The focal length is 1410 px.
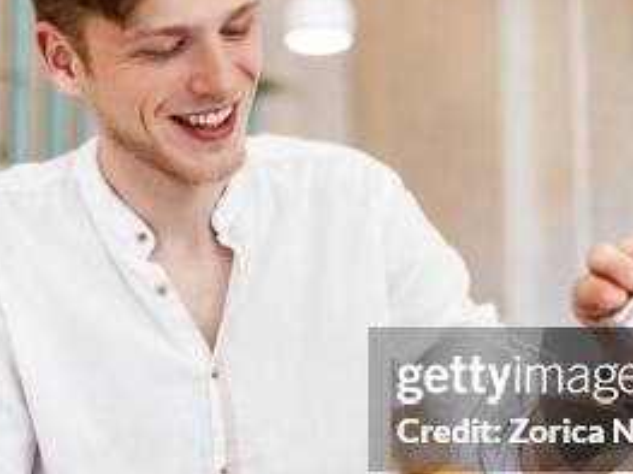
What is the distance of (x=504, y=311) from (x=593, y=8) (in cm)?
132

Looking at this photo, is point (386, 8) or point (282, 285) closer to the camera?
point (282, 285)

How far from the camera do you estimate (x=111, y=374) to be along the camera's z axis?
146 cm

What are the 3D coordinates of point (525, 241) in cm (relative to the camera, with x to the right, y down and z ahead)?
(90, 2, 615)

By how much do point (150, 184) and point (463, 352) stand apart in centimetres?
39

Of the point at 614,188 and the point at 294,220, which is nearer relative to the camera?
the point at 294,220

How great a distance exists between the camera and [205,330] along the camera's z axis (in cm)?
153

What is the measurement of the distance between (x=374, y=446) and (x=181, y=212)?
0.34 metres

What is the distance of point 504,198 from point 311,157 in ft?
14.8

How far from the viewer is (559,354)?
4.10 ft

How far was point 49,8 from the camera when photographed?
1.50 meters

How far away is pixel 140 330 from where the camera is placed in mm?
1474

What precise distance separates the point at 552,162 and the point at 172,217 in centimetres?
468

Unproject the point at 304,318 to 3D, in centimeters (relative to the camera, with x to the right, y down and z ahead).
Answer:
(-1, 9, 159)

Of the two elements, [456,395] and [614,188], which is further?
[614,188]

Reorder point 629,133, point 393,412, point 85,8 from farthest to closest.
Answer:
1. point 629,133
2. point 393,412
3. point 85,8

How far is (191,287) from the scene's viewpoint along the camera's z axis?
1536 mm

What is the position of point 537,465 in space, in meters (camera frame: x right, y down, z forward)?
(0.20, 0.21, 1.31)

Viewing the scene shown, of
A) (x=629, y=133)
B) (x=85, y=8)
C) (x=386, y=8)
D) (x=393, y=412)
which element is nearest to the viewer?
(x=85, y=8)

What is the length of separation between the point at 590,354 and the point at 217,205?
52 centimetres

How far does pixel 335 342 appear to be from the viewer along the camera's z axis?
1.61 meters

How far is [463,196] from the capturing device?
21.0 ft

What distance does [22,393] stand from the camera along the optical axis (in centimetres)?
142
